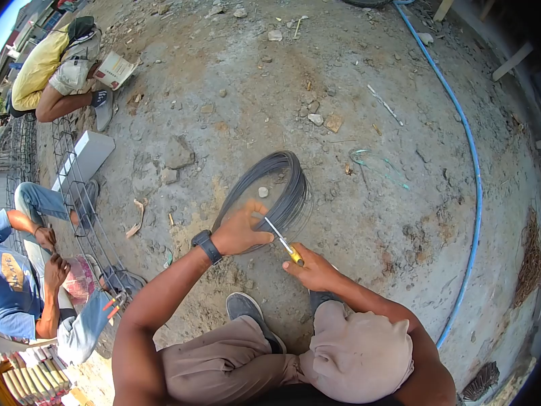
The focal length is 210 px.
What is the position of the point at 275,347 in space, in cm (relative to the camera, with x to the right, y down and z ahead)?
(2.2, 44.0, 52.3)

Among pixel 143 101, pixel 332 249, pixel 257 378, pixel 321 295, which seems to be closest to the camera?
pixel 257 378

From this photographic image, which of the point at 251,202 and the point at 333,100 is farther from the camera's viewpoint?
the point at 333,100

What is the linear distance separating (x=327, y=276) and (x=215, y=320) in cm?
46.2

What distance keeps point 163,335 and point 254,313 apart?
0.504 metres

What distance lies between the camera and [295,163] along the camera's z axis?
49.3 cm

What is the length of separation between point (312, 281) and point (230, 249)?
0.172 metres

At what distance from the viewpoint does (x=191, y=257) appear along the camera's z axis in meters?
0.349

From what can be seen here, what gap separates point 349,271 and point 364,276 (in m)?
0.056

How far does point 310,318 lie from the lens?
0.584 meters

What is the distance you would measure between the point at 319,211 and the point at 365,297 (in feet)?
1.087

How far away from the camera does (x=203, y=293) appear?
2.156 feet

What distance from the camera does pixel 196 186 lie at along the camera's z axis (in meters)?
0.738

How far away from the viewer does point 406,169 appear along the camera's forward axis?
0.618m

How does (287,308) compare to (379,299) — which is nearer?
(379,299)

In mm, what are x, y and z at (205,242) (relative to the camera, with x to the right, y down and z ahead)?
(-118, 73, 365)

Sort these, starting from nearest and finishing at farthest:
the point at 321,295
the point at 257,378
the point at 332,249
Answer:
the point at 257,378, the point at 321,295, the point at 332,249

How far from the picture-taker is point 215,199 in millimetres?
712

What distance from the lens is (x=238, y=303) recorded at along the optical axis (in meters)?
0.581

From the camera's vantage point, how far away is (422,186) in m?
0.605

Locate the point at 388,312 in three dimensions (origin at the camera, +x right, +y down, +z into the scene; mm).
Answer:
(236, 212, 318)

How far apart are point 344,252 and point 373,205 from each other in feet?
0.599

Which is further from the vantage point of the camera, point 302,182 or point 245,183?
point 245,183
